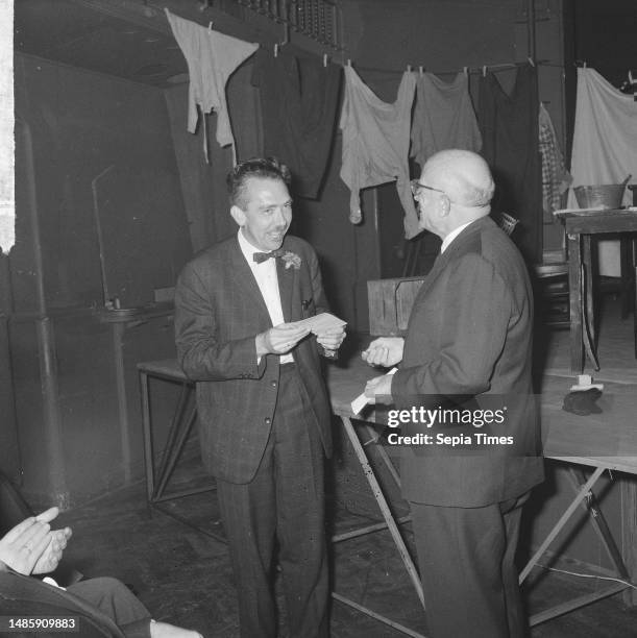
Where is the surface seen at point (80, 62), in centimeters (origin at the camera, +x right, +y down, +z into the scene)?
(-191, -206, 515)

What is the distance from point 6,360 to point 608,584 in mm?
4279

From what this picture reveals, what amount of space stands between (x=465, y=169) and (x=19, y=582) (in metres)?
1.66

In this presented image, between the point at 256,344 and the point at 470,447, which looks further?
the point at 256,344

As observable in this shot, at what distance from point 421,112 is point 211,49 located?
2605 mm

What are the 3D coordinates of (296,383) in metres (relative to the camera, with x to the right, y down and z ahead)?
(-0.09, 0.26, 2.64)

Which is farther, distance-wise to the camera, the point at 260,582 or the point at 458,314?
the point at 260,582

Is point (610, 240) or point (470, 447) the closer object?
point (470, 447)

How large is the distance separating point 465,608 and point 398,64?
7.59m

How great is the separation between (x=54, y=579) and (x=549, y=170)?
6478mm

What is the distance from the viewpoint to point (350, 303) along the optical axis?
8.35 meters

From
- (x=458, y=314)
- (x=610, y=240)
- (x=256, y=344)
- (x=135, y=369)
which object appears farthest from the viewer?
(x=610, y=240)

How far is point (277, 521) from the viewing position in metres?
2.69

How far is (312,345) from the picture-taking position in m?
2.72

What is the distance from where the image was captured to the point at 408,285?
4.15m

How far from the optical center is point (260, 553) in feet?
8.52

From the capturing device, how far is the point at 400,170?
6734 millimetres

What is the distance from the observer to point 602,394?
116 inches

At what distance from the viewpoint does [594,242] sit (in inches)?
283

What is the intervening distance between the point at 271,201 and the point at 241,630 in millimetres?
1752

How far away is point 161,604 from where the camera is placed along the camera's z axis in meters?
3.56

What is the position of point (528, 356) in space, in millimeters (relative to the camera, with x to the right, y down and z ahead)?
(683, 121, 2094)

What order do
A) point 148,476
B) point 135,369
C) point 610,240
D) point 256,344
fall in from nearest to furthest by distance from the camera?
point 256,344
point 148,476
point 135,369
point 610,240
